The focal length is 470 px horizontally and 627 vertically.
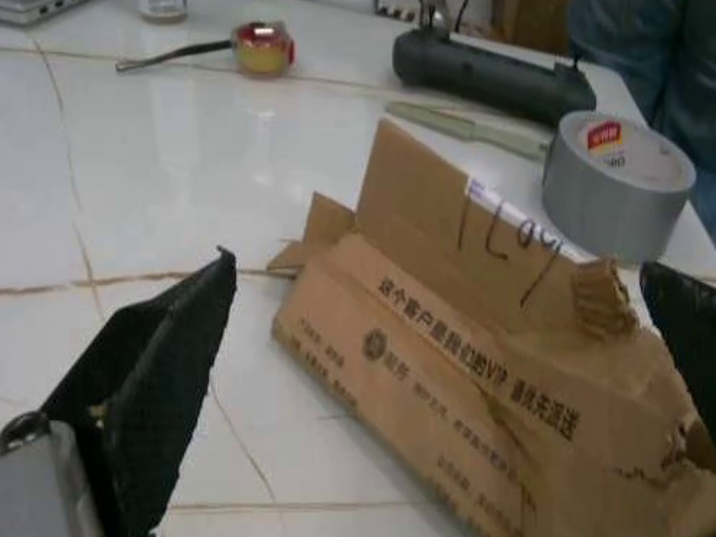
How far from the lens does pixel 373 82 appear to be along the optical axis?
0.517m

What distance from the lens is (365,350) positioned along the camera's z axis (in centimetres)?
23.4

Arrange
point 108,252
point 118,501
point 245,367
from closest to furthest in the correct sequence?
point 118,501 < point 245,367 < point 108,252

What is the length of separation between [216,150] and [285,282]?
5.56 inches

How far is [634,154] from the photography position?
1.233 feet

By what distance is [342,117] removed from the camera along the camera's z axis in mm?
452

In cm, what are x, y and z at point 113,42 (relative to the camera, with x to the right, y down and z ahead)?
(-26.3, -18.3, 51.5)

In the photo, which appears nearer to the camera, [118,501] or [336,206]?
[118,501]

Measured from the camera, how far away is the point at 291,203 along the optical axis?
1.154 feet

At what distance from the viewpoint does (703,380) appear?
3.66 inches

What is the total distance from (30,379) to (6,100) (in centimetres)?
26.7

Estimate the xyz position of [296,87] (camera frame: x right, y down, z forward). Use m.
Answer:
(-0.063, -0.142, 0.488)

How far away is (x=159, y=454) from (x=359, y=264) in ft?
0.601

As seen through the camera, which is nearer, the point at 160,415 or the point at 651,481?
the point at 160,415

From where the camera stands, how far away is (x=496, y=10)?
2.080 m

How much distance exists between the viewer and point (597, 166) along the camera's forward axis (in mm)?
326

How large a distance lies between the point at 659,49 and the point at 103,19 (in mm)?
834

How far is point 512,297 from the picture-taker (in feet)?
0.708

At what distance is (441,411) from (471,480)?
1.03 inches

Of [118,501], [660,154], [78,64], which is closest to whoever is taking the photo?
[118,501]

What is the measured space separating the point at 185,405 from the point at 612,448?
0.147 meters

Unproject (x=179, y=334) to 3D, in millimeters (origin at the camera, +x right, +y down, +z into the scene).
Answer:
(-35, 10, 94)

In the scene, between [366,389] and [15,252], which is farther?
[15,252]
